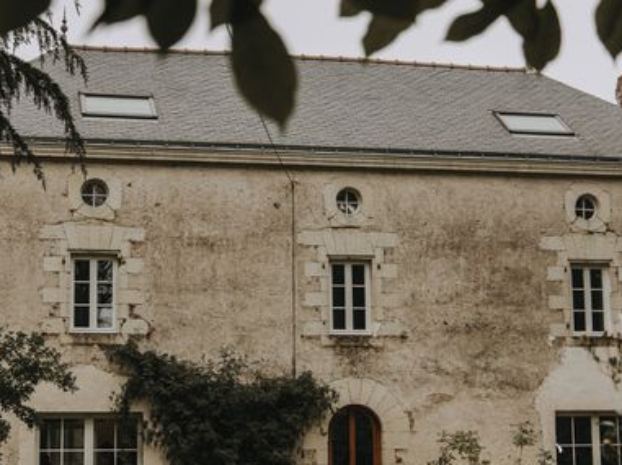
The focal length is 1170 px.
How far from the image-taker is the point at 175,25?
3.03 feet

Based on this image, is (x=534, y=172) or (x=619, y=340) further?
(x=534, y=172)

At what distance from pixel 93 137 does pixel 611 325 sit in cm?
786

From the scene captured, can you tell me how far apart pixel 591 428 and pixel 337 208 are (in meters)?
4.86

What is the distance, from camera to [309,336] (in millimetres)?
16107

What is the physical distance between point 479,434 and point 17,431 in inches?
248

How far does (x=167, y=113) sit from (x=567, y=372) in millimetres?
6915

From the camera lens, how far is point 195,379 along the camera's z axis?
603 inches

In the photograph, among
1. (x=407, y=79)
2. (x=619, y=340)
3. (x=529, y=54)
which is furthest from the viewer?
(x=407, y=79)

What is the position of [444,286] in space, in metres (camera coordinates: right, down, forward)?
(1.91, 0.77, 16.63)

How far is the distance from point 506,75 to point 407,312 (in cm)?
614

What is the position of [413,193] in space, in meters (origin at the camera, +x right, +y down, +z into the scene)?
(1.48, -0.56, 16.81)

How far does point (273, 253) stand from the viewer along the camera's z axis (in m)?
16.2

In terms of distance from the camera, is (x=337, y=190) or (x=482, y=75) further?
(x=482, y=75)

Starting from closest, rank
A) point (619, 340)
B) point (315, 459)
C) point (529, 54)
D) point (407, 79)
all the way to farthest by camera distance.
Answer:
1. point (529, 54)
2. point (619, 340)
3. point (315, 459)
4. point (407, 79)

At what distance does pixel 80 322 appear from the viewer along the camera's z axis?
51.4 ft

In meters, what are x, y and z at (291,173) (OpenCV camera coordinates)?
(-0.28, -0.83, 16.54)

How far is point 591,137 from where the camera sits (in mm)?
18167

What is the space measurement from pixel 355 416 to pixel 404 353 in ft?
3.69

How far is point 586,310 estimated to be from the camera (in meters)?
17.0

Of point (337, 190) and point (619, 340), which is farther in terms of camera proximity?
point (337, 190)

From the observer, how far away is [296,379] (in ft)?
51.7

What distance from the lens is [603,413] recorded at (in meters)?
16.6
